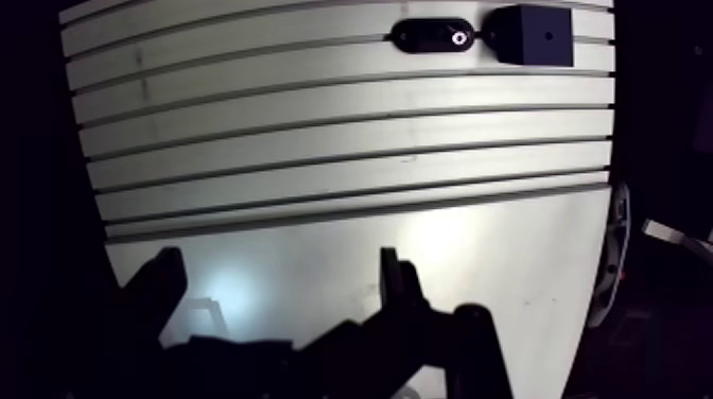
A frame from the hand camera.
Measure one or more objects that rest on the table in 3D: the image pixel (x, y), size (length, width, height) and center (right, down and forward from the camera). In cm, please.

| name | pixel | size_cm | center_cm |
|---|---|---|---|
| black oval device | [433, 35] | [10.7, 4.4, 2.6] | [9.5, -20.4, 46.8] |

